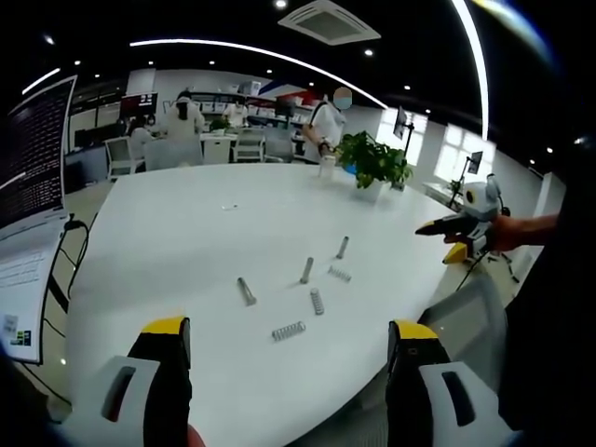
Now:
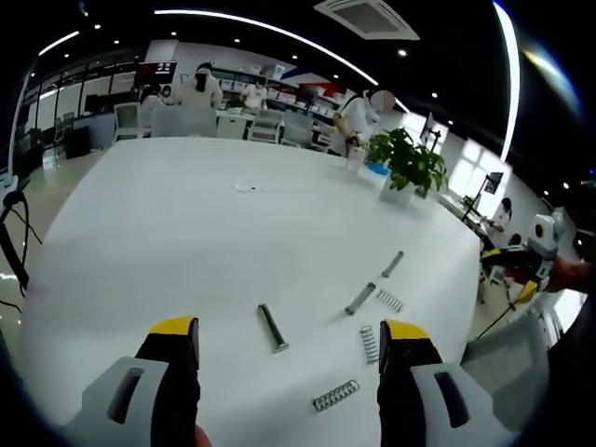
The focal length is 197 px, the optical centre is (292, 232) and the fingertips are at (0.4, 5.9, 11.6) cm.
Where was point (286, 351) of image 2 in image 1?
[256, 304]
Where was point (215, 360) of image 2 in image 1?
[207, 321]
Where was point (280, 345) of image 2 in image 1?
[251, 300]
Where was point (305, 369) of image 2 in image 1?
[268, 314]
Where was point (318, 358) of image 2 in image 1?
[278, 309]
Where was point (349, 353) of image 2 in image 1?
[301, 307]
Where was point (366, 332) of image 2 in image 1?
[315, 294]
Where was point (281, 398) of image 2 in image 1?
[251, 331]
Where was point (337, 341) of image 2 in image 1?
[292, 299]
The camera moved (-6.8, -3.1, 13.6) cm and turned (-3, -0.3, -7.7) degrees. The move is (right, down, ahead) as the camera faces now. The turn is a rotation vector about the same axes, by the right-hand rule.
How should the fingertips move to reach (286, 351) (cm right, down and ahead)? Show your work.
Same point in image 1: (256, 304)
Lens distortion: too large to triangulate
Estimated depth ≈ 18.4 cm
Right of the camera ≈ -0.7 cm
Down from the camera ≈ 12.8 cm
Offset = (right, down, depth) - fingertips = (-0.7, 12.8, 18.4) - (0.4, 5.9, 11.6) = (-1.1, 6.9, 6.8) cm
Between the fingers? no
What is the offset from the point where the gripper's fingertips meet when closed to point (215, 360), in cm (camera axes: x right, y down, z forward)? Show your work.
Same point in image 1: (207, 321)
Lens distortion: too large to triangulate
Estimated depth ≈ 15.2 cm
Right of the camera ≈ -7.5 cm
Down from the camera ≈ 12.6 cm
Offset = (right, down, depth) - fingertips = (-7.5, 12.6, 15.2) - (0.4, 5.9, 11.6) = (-7.9, 6.7, 3.6) cm
Between the fingers? no
